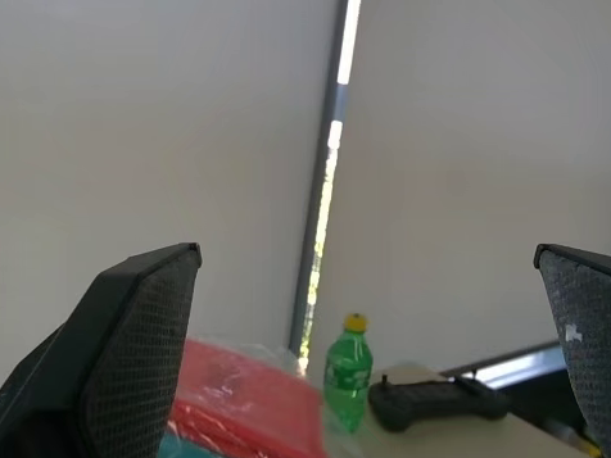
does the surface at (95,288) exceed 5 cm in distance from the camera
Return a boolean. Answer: true
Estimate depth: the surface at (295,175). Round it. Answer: 81 cm
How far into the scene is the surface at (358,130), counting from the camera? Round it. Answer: 87 cm
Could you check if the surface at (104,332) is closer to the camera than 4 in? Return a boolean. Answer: true
